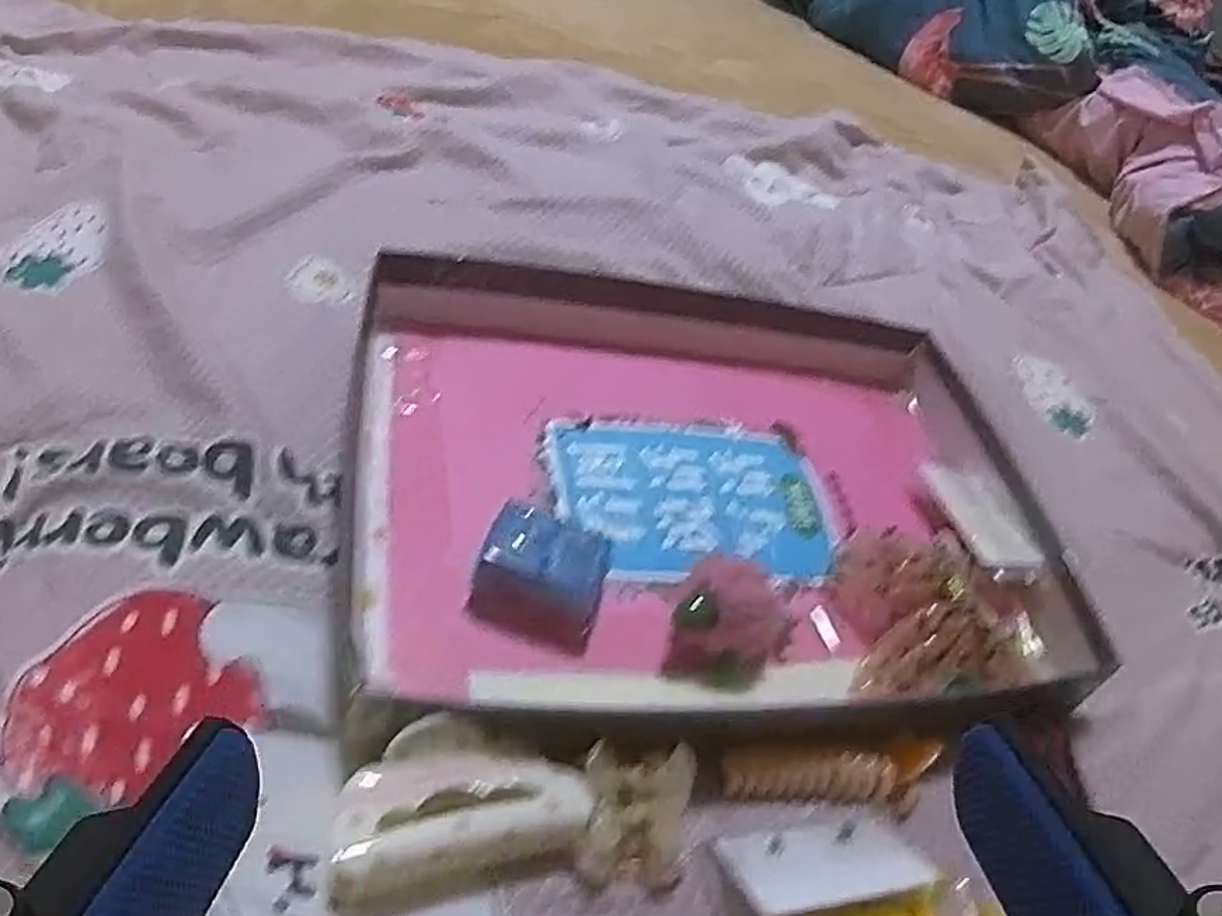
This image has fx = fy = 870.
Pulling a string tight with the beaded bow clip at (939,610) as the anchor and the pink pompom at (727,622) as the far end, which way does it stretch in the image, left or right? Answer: Left
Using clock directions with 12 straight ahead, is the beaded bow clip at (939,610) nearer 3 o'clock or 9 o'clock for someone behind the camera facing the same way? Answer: 3 o'clock
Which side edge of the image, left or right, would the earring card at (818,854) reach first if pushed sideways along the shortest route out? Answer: Right
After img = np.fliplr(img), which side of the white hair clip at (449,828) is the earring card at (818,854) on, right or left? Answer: Left
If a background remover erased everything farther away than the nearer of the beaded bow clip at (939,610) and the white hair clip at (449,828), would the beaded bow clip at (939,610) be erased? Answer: Yes
